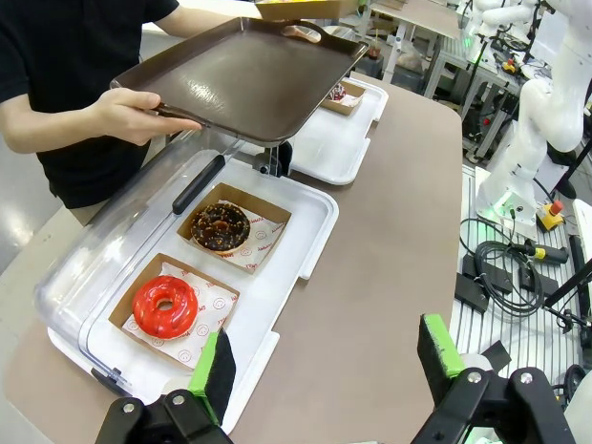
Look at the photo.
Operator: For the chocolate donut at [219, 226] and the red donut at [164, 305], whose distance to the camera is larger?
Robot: chocolate donut
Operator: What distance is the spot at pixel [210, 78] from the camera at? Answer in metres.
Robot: 0.496
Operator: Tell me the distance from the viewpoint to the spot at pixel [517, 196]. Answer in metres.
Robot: 0.851
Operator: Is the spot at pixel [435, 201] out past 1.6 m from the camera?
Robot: No.
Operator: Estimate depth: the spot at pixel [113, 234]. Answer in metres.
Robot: 0.323
